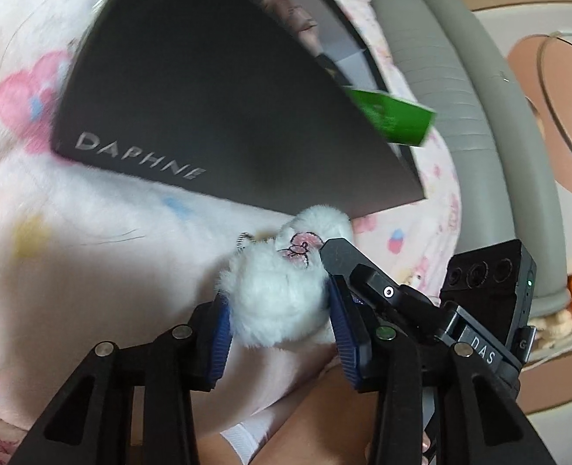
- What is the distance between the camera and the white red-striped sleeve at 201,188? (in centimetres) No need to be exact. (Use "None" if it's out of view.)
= None
- Measure the straight-line distance from the small white fluffy plush toy at 278,292 to the spot at 451,54. (in centimetres) No need to be exact. (Use "None" if it's out of view.)
= 102
